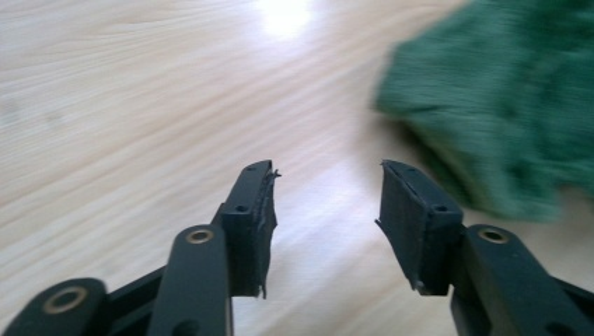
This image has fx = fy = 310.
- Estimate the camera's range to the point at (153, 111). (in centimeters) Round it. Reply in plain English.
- The camera sees the point at (153, 111) at a depth of 18 centimetres.
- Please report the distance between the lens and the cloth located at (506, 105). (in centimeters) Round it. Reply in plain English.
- Looking through the camera, the cloth located at (506, 105) is about 15 centimetres away.
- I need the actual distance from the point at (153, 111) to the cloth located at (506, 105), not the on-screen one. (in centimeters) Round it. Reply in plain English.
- A straight line from the point at (153, 111) to the cloth located at (506, 105) would be 20 centimetres long.
